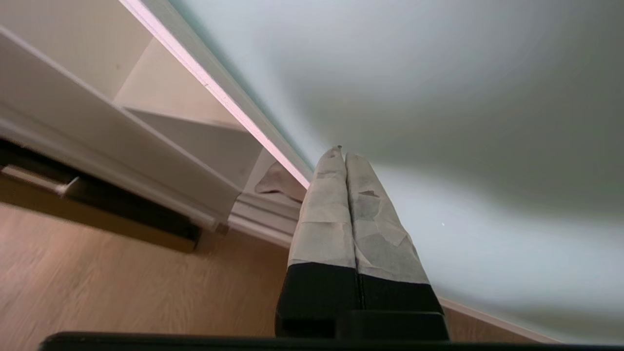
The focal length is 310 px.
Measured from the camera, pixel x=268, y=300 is 35 inches away.
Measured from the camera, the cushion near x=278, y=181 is 31 inches away.
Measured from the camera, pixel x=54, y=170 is 27 inches away.
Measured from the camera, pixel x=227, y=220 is 38 inches away.
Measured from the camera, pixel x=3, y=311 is 47 inches away.
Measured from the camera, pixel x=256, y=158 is 38 inches away.
